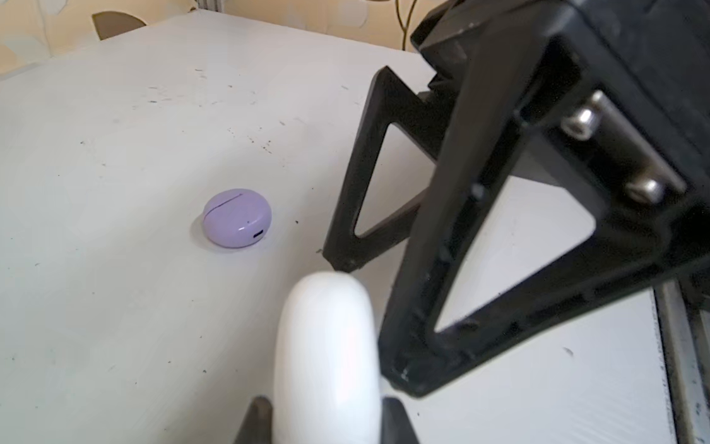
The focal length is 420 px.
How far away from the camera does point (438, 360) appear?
0.351ft

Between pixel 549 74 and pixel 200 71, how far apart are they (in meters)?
0.53

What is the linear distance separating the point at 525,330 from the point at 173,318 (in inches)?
8.39

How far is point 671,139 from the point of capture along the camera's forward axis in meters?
0.08

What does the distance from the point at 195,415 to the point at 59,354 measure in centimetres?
8.8

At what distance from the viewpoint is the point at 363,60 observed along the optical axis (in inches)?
23.48

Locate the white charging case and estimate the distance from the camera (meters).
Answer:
[329, 359], 0.079 meters

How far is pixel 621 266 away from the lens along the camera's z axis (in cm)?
9.8

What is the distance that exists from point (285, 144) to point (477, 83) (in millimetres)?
335

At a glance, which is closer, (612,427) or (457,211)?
(457,211)

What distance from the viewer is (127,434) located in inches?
8.05

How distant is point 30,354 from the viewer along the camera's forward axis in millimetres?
228

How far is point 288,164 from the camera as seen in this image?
385 millimetres

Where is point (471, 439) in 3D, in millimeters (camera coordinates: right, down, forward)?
(56, 97, 220)

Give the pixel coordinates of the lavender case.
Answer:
[235,220]

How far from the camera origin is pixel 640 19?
0.283 feet

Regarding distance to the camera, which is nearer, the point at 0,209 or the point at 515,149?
the point at 515,149

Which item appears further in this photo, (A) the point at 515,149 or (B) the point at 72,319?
(B) the point at 72,319

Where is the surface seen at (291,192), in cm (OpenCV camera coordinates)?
(-5.4, -2.4, 35.3)
